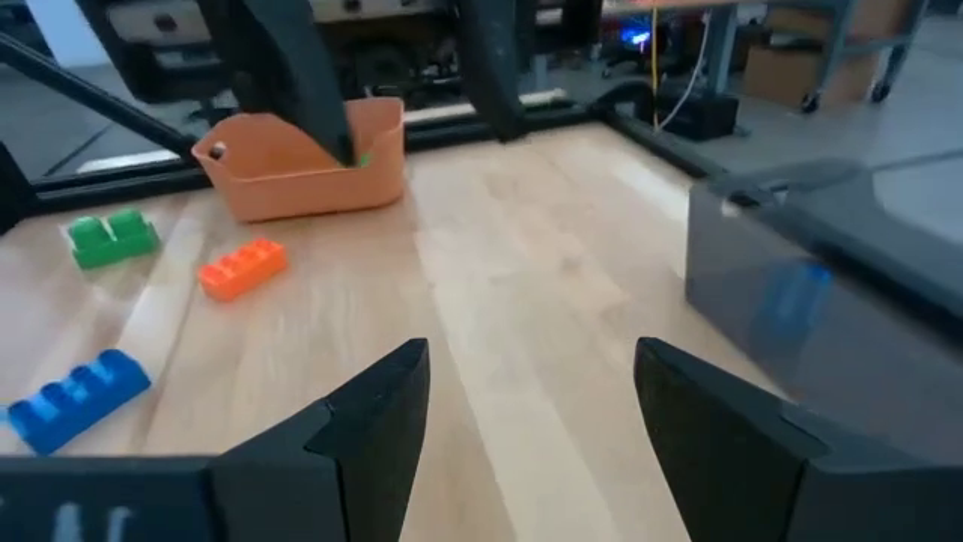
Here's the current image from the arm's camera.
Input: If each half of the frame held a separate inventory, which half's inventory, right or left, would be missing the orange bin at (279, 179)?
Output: right
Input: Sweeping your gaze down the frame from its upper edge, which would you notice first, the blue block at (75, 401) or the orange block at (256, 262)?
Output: the orange block
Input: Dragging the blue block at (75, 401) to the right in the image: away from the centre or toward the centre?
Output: toward the centre
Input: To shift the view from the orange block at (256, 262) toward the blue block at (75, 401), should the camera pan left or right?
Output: left
